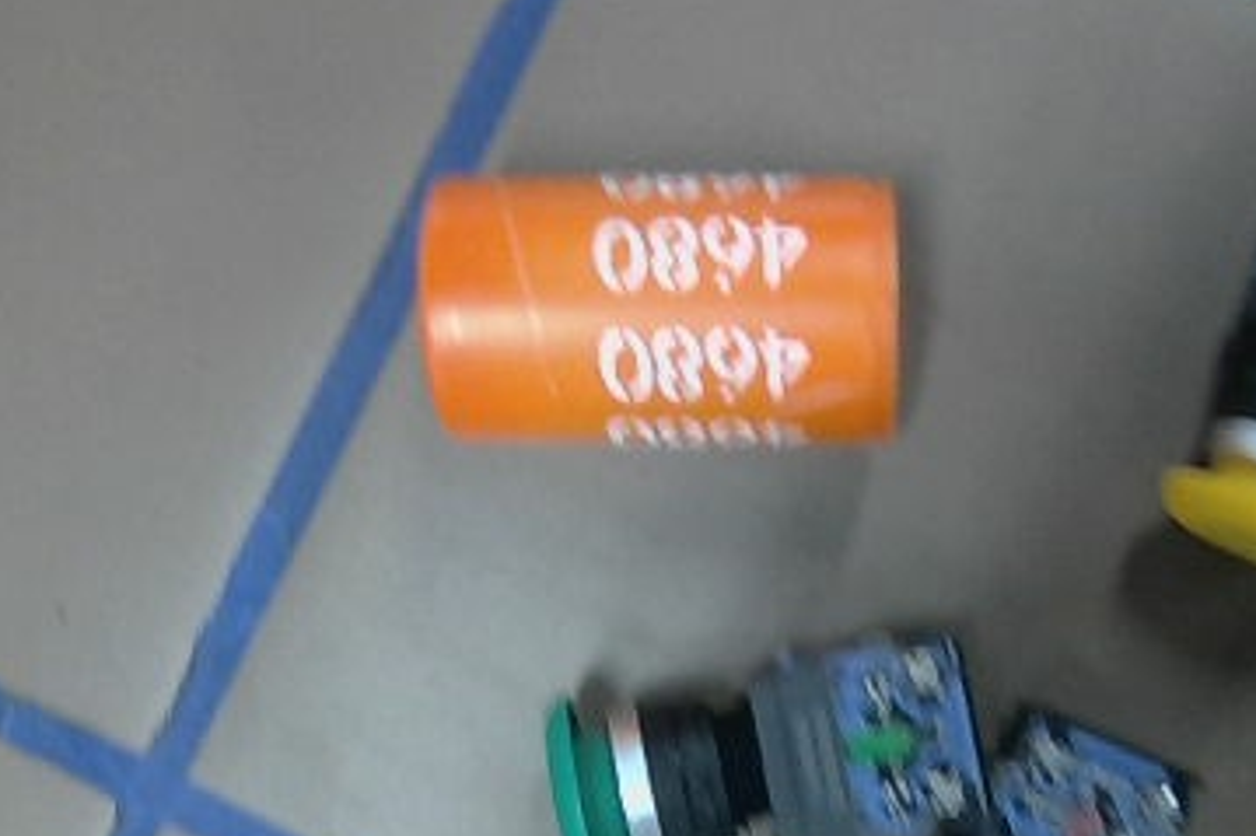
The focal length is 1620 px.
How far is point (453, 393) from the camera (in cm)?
27.7
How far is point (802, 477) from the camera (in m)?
0.317
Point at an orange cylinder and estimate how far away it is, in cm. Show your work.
Position in the image: (648, 313)
Edges: (421, 311), (897, 311)
Size in the image = 897 - 421 = 476 px
Physical size ~ 8.0 cm
Distance from the camera = focal length * physical size / size in the image = 1620 * 8.0 / 476 = 27.2 cm
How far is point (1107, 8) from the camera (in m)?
0.310
